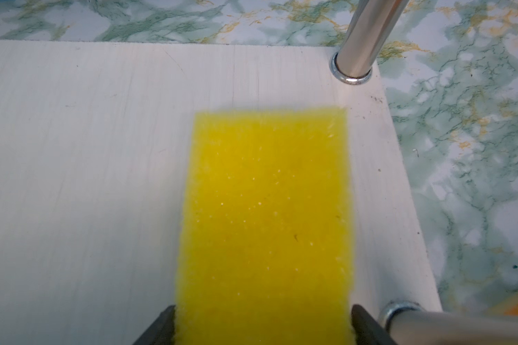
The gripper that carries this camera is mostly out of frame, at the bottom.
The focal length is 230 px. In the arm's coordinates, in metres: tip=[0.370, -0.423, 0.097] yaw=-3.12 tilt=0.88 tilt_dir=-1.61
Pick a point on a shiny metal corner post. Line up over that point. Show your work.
Shiny metal corner post: pixel (381, 7)
Going straight down, the gripper lands at: (260, 318)
Gap right in the picture ≈ 0.063 m
Gap up in the picture ≈ 0.139 m
Picture right, in the arm's axes = (cos(yaw), sin(yaw)) = (cos(-3.12), sin(-3.12)) = (-1.000, -0.022)
Picture up, in the arm's axes = (-sin(yaw), cos(yaw)) = (0.022, -1.000)
Move = gap right × picture right + gap up × picture up = 0.063 × (-1.000, -0.022) + 0.139 × (0.022, -1.000) = (-0.060, -0.140) m
New position = tip + move = (0.370, -0.423) + (-0.060, -0.140) = (0.310, -0.563) m
Length of the move = √((-0.060)² + (-0.140)²) = 0.152 m
Already lined up (within 0.02 m)? 0.152 ≥ 0.02, so no
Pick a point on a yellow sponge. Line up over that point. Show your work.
Yellow sponge: pixel (265, 343)
Going straight down, the gripper lands at: (260, 318)
Gap right in the picture ≈ 0.002 m
Gap up in the picture ≈ -0.008 m
Picture right, in the arm's axes = (cos(yaw), sin(yaw)) = (cos(-3.12), sin(-3.12)) = (-1.000, -0.022)
Picture up, in the arm's axes = (-sin(yaw), cos(yaw)) = (0.022, -1.000)
Move = gap right × picture right + gap up × picture up = 0.002 × (-1.000, -0.022) + (-0.008) × (0.022, -1.000) = (-0.002, 0.008) m
New position = tip + move = (0.370, -0.423) + (-0.002, 0.008) = (0.368, -0.415) m
Length of the move = √((-0.002)² + 0.008²) = 0.008 m
Already lined up (within 0.02 m)? 0.008 < 0.02, so yes
